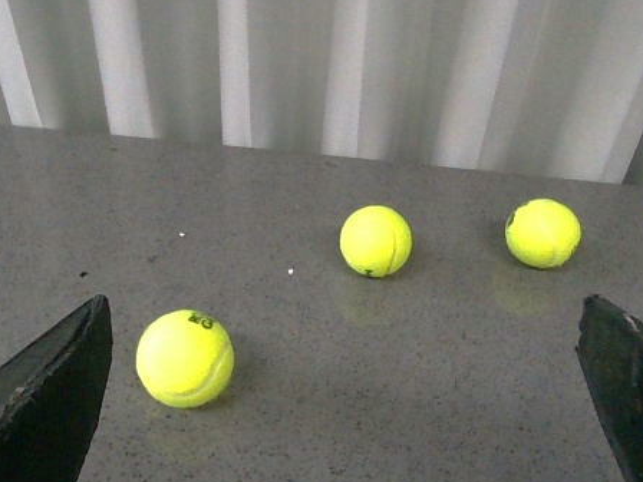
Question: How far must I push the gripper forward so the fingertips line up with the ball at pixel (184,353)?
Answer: 198 millimetres

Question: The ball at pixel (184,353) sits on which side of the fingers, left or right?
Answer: left

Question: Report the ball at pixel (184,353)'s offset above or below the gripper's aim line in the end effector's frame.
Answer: down 205 millimetres

